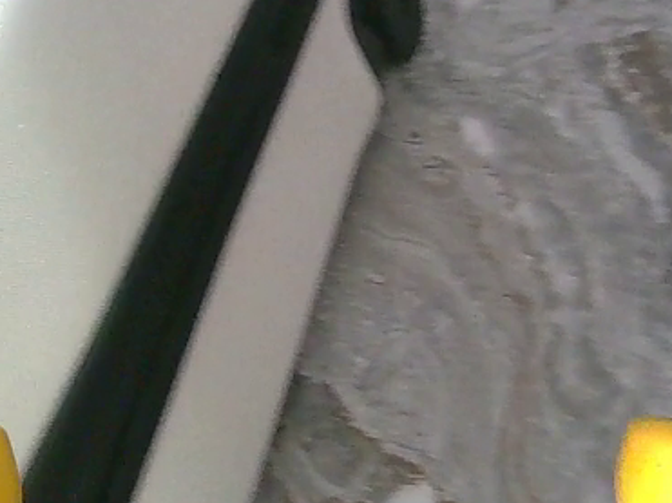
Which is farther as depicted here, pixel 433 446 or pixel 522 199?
pixel 522 199

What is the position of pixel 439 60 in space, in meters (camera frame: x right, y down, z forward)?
(0.059, -0.109, 0.397)

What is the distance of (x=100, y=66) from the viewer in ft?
0.62

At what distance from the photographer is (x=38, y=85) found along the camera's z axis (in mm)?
175

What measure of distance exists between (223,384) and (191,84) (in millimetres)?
101

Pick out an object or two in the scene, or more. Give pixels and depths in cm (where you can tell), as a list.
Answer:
- black zipper band [172,246]
- wheel [384,6]: 36.9 cm

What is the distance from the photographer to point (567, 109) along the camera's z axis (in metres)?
0.34

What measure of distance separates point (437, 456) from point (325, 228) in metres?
0.10

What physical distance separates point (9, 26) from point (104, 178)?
4.6 centimetres

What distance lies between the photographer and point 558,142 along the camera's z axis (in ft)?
1.09

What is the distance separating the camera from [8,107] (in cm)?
16.9

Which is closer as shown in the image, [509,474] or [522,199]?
[509,474]

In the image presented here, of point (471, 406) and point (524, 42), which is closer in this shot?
point (471, 406)

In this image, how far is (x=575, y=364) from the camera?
27.3 cm

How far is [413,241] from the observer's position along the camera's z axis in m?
0.34

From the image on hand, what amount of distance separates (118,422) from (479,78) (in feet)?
0.87

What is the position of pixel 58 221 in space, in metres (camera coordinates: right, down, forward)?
(-0.071, -0.008, 0.179)

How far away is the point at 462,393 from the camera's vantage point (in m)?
0.29
